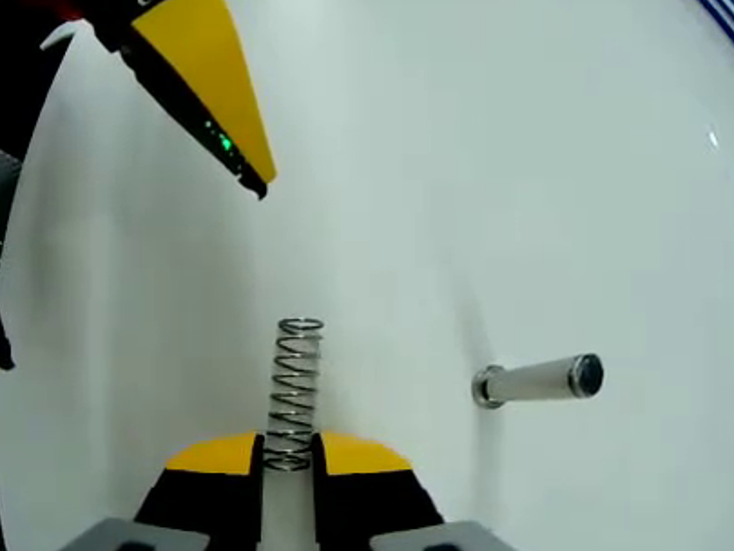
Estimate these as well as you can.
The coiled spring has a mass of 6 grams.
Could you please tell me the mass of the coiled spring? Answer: 6 grams
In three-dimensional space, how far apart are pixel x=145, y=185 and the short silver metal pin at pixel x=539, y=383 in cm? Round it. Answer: approx. 16 cm
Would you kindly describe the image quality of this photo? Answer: The photo is bright but somewhat soft, with little fine detail.
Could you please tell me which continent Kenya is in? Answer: Africa
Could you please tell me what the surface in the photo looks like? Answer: A plain, smooth white surface
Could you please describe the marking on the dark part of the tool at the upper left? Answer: Small bright green specks
